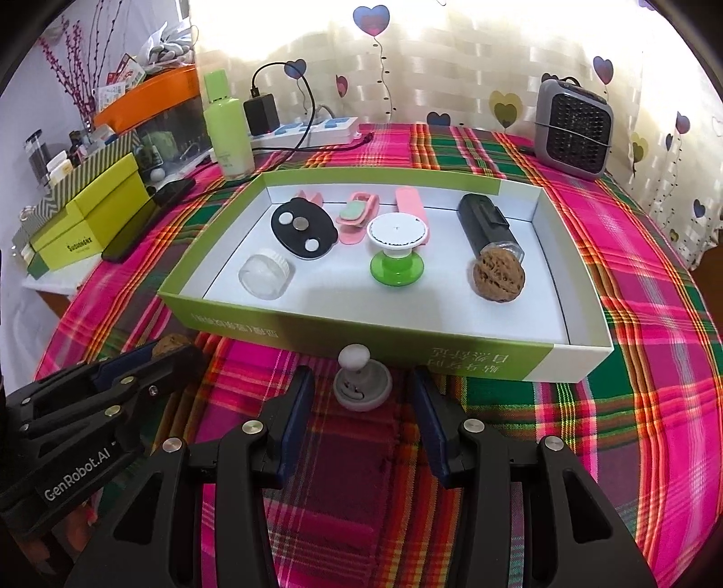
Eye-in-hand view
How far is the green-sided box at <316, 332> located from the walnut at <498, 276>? approx 9.8 centimeters
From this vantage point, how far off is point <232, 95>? About 41.4 centimeters from the camera.
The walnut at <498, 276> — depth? Estimated at 13.4 centimeters.
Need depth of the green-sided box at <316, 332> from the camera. Approximately 11.8 centimeters.
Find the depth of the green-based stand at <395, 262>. Somewhere near 15.9 centimeters.
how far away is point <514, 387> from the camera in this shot Its depth is about 11.6 centimeters.
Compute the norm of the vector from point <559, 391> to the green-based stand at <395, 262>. Straight line: 11.7 centimeters.
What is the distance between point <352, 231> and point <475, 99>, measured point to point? 42.6 centimeters or so.
